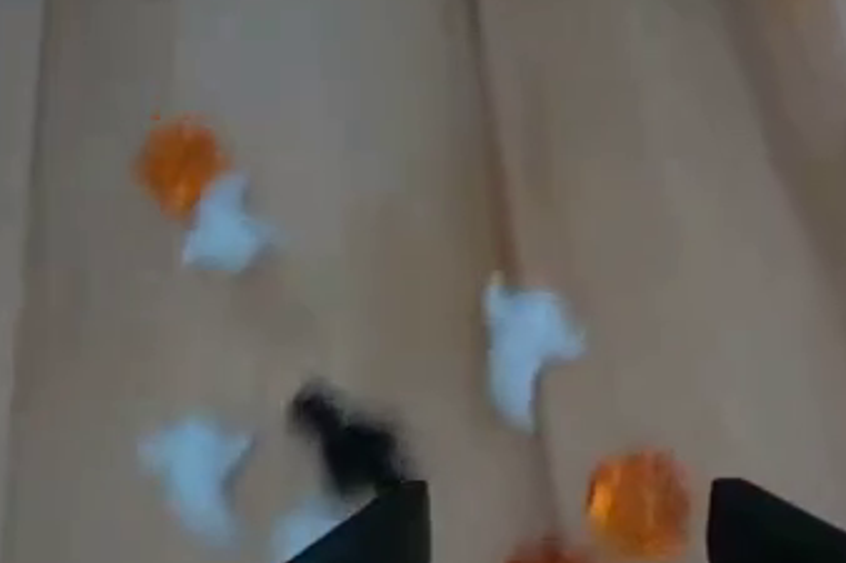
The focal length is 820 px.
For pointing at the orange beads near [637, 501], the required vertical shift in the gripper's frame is down.
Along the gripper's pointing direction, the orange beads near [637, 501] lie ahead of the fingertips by 56 millimetres.
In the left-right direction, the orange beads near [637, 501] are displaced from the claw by 21 millimetres to the right.
